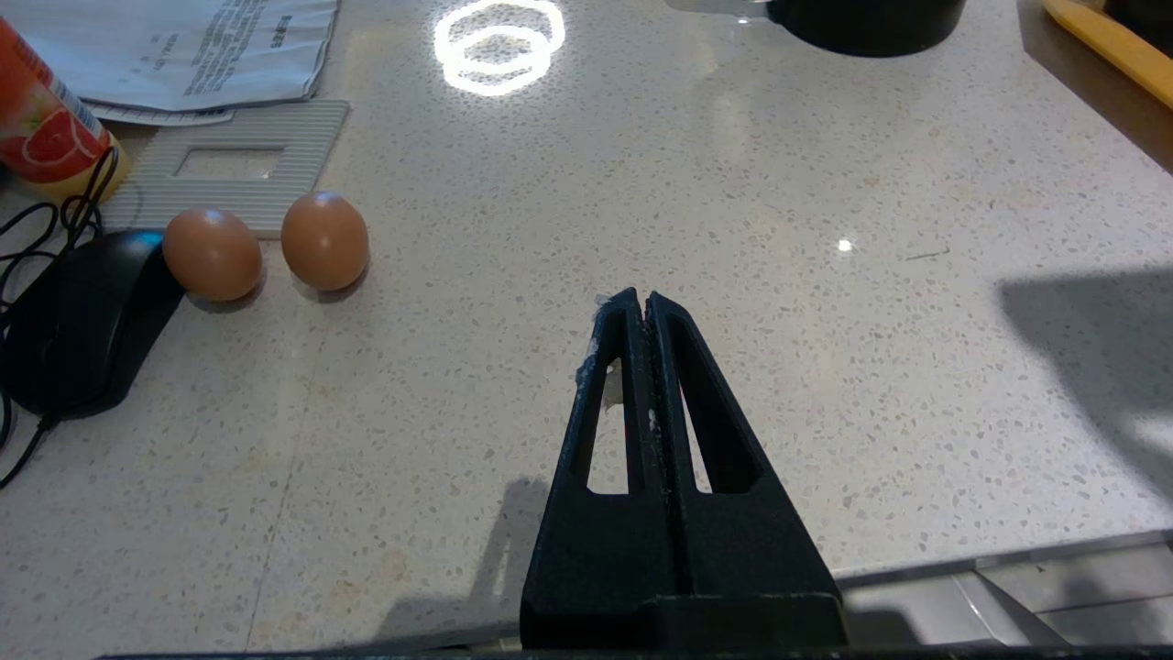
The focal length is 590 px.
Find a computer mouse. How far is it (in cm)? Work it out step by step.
Position in the image: (92, 313)
Edges: (33, 412), (137, 230)
Span in the image = sqrt((137 - 33)^2 + (412 - 230)^2) = 210 px
Physical span: about 10.8 cm
Depth = focal length * physical span / span in the image = 590 * 10.8 / 210 = 30.3 cm
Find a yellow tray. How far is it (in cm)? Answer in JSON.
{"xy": [1101, 33], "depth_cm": 38.2}
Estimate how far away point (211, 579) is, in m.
0.251
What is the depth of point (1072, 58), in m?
0.401
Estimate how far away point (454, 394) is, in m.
0.292
